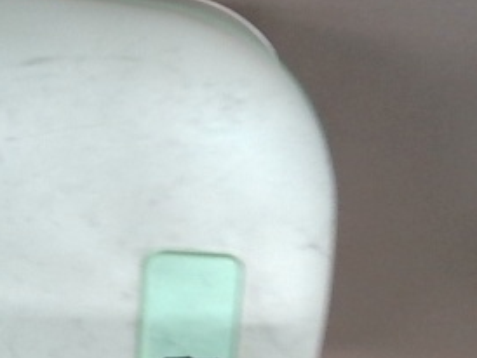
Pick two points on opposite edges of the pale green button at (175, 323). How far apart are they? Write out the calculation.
Real span: about 2.7 cm
Edge pixels: (137, 321), (240, 328)
Span in pixels = sqrt((240 - 137)^2 + (328 - 321)^2) = 103 px
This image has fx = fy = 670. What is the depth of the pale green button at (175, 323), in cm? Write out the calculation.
Depth = focal length * real span / span in pixels = 670 * 2.7 / 103 = 17.6 cm
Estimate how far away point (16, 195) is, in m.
0.168
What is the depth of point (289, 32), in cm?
33.9
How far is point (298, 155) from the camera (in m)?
0.174
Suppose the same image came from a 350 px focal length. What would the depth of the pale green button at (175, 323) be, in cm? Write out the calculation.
Depth = focal length * real span / span in pixels = 350 * 2.7 / 103 = 9.2 cm
